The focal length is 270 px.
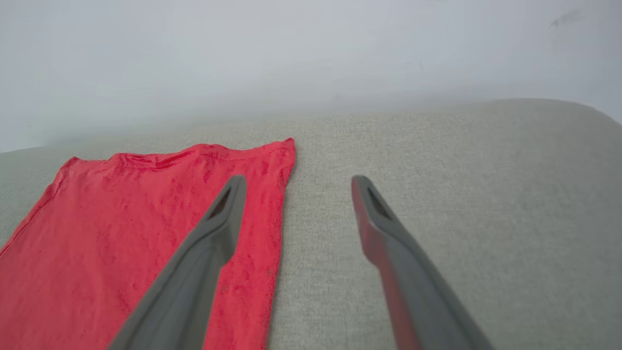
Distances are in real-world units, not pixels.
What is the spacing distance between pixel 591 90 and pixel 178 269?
0.718 metres

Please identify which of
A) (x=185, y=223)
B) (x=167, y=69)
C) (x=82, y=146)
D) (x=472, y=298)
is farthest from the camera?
(x=167, y=69)

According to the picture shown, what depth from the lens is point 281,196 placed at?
0.270 meters

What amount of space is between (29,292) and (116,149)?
0.204 m

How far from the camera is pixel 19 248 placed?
0.899 feet

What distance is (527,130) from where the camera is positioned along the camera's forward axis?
0.305 meters

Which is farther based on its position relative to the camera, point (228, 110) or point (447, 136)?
point (228, 110)

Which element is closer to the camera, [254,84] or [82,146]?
[82,146]

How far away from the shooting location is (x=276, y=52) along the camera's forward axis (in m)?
0.451

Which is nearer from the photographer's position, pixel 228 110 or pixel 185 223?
pixel 185 223

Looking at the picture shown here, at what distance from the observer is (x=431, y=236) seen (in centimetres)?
23.5

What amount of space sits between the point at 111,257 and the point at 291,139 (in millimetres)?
226

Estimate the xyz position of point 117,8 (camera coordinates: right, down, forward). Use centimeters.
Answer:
(-31.0, -26.8, 39.2)

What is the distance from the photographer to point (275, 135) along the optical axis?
0.343 m

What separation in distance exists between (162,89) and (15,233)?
340 millimetres

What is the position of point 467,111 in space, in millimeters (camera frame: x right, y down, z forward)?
(195, -79, 337)

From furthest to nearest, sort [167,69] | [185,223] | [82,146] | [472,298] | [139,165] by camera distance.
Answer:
[167,69]
[82,146]
[139,165]
[185,223]
[472,298]

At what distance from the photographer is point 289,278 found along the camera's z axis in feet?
0.734

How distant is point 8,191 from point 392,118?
548 mm

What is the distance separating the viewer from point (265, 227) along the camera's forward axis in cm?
25.2

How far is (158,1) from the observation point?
38.5 centimetres

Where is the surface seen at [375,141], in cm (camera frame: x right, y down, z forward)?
(7.5, -3.9, 31.5)

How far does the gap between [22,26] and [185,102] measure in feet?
0.999
